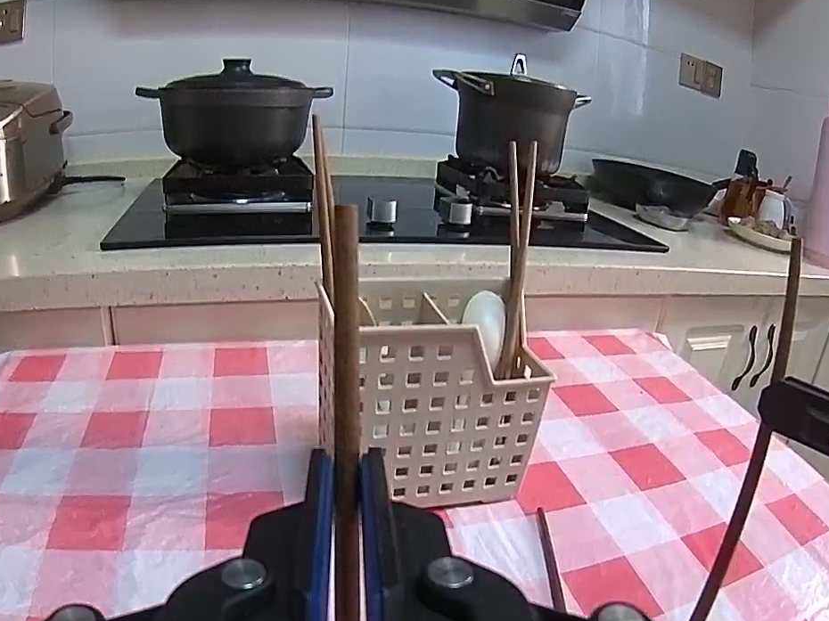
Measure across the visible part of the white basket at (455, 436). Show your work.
Real size ~ 15.8 cm
Edge pixels: (456, 283), (456, 504)
Size in pixels = 504 - 283 = 221 px
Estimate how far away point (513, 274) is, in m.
0.378
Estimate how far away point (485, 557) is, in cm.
33.4
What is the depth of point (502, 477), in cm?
37.2
